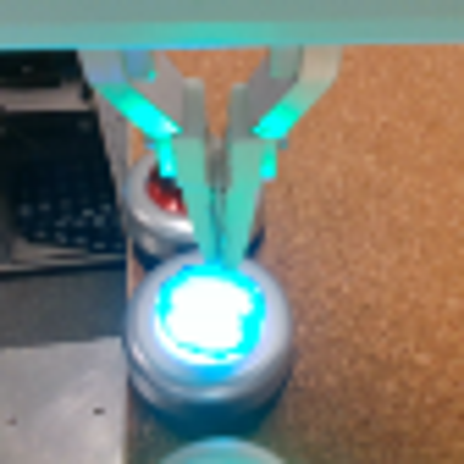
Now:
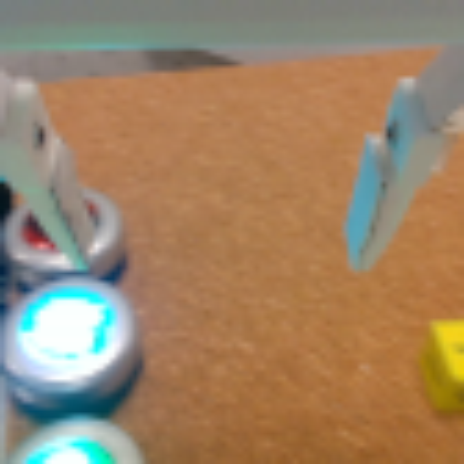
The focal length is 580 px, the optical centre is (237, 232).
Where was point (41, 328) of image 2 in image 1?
[179, 313]
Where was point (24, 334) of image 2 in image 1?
[159, 318]
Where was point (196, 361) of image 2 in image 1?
[356, 370]
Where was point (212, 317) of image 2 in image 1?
[373, 313]
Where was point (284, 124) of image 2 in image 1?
[449, 75]
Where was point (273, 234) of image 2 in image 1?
[445, 212]
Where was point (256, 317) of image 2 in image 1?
[432, 319]
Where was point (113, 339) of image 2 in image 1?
[265, 334]
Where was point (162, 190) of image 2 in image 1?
[302, 149]
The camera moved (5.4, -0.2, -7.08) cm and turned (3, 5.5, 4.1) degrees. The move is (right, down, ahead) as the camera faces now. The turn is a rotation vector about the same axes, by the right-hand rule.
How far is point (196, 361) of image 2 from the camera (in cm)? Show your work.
Match in image 1: (356, 370)
Lens distortion: small
With the camera's turn undone = (356, 370) rotated by (-3, -5.5, -4.1) degrees = (311, 393)
Parallax in x = 311 − 196 = 115 px
Pixels from centre = 311 − 237 = 74 px
Depth = (focal length × move right − pixels from centre × move ahead) / parallax = (580 × 5.4 − 74 × (-7.08)) / 115 = (3132 − (-523.92)) / 115 = 3655.92 / 115 = 31.8 cm
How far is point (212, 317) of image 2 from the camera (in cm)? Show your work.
Match in image 1: (373, 313)
Lens distortion: small
With the camera's turn undone = (373, 313) rotated by (-3, -5.5, -4.1) degrees = (323, 335)
Parallax in x = 323 − 212 = 111 px
Pixels from centre = 323 − 237 = 86 px
Depth = (focal length × move right − pixels from centre × move ahead) / parallax = (580 × 5.4 − 86 × (-7.08)) / 111 = (3132 − (-608.88)) / 111 = 3740.88 / 111 = 33.7 cm
